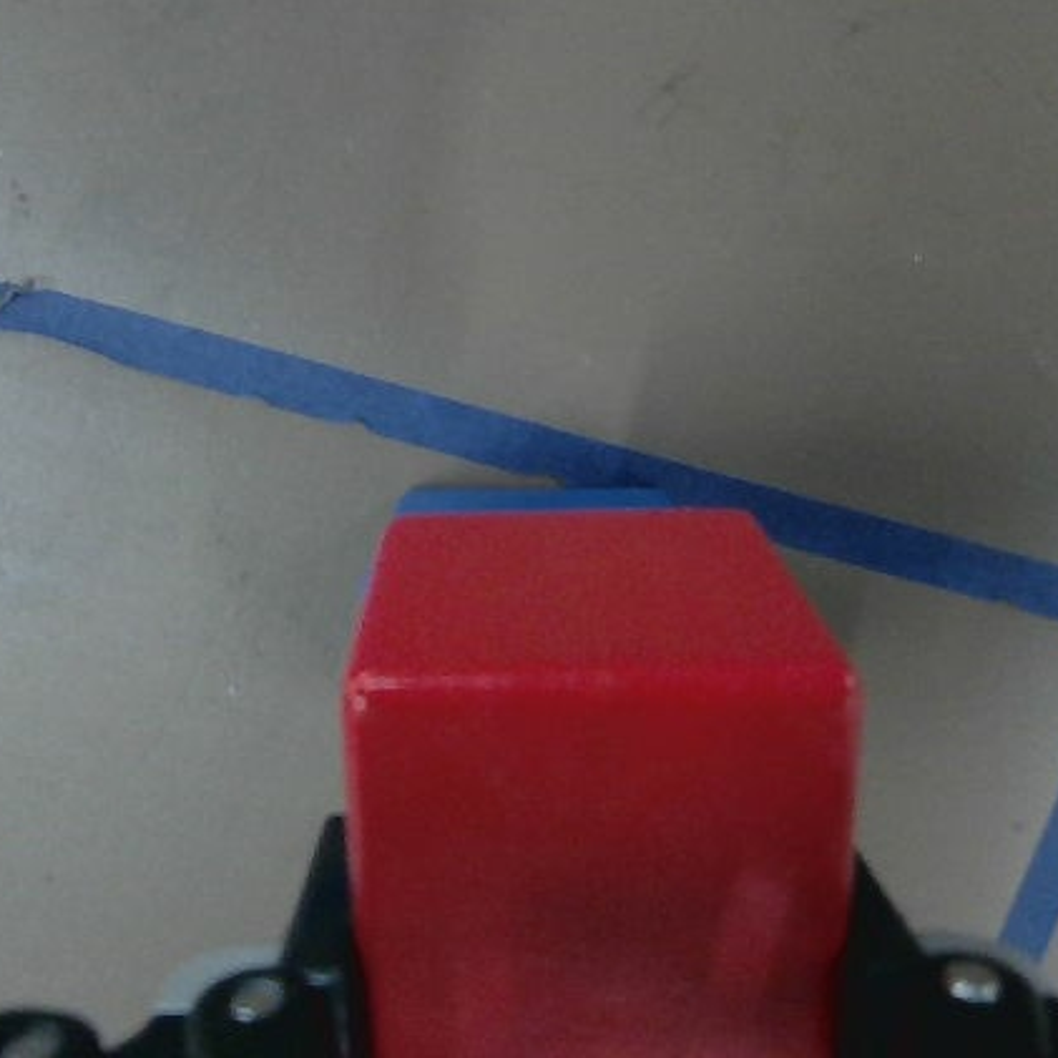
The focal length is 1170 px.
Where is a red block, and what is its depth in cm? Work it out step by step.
Pixel: (604, 704)
Opposite edges: (350, 784), (853, 784)
Apparent size = 853 − 350 = 503 px
True size ≈ 5.3 cm
Depth = focal length × true size ÷ apparent size = 1170 × 5.3 ÷ 503 = 12.3 cm
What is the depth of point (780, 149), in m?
0.197
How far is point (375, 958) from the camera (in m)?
0.121
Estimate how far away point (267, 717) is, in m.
0.222
